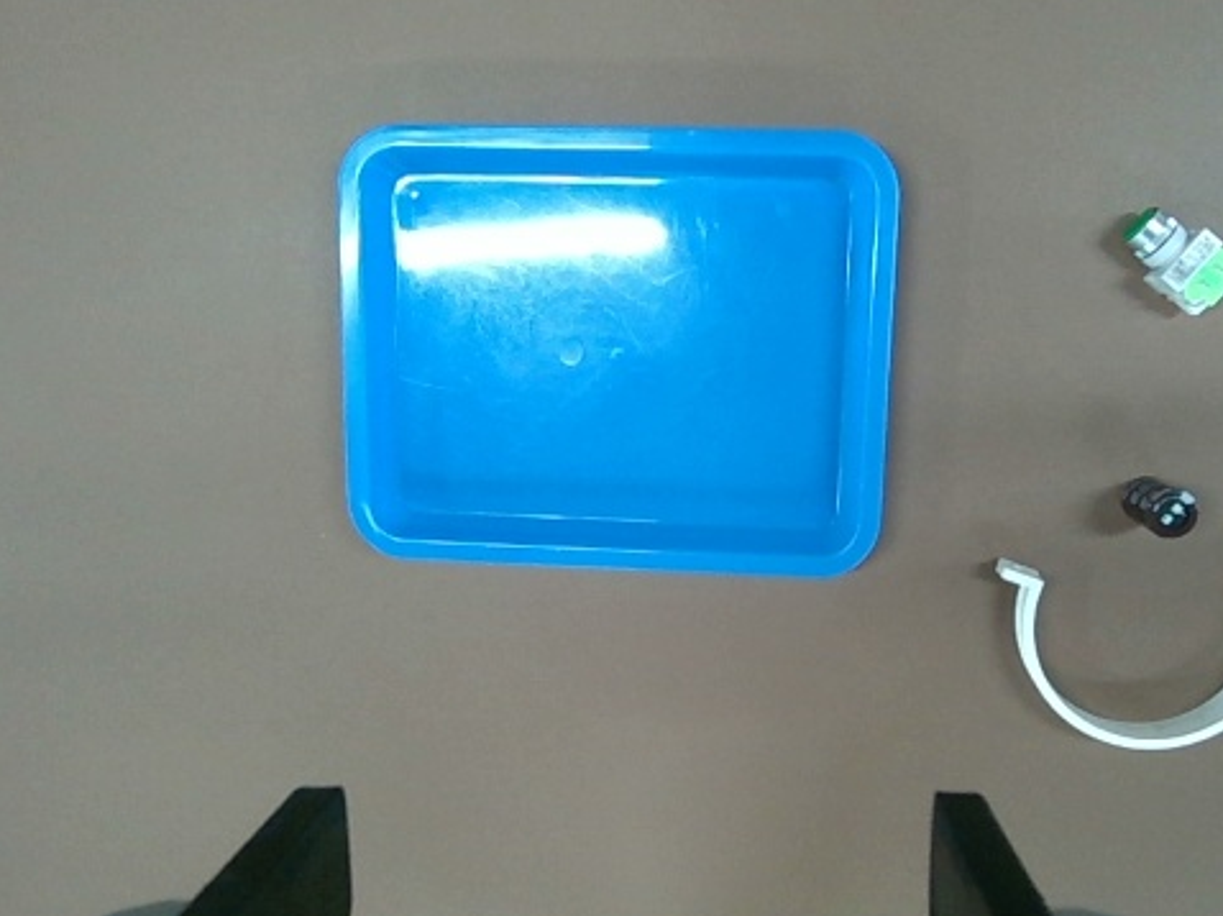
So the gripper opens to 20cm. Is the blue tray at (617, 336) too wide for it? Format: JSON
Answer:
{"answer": true}
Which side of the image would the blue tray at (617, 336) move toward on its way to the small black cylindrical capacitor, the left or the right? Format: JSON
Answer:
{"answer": "right"}
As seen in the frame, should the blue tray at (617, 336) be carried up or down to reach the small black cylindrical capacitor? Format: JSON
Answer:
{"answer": "down"}
